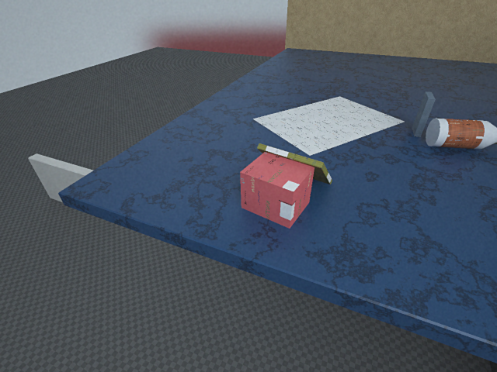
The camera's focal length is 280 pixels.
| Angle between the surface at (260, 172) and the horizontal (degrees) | 0 degrees |
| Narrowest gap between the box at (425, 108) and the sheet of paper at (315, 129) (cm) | 3.1 cm |
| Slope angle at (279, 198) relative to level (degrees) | 90 degrees |
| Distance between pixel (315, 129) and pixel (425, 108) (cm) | 21.9 cm |
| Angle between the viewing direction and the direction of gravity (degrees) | 53 degrees |
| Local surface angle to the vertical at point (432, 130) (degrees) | 0 degrees |
